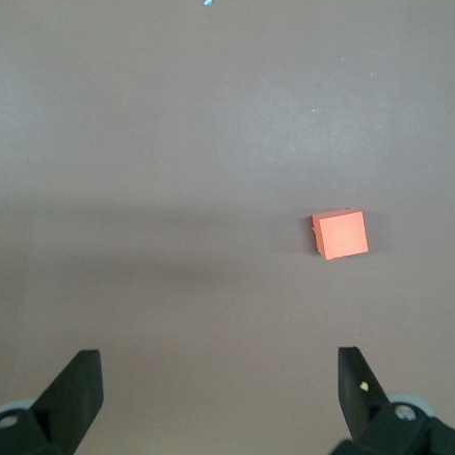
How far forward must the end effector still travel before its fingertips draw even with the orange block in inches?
about 15.7 in
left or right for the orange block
right
